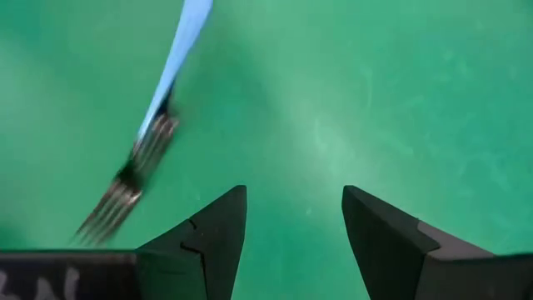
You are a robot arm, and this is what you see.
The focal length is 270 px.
lateral offset of the teal fork located at (x=154, y=125) from the gripper fingers?
1) left by 10.8cm
2) right by 10.8cm
Answer: 1)
would 30cm of forward travel leave the gripper short of the teal fork located at (x=154, y=125)
1) No
2) Yes
Answer: 1)
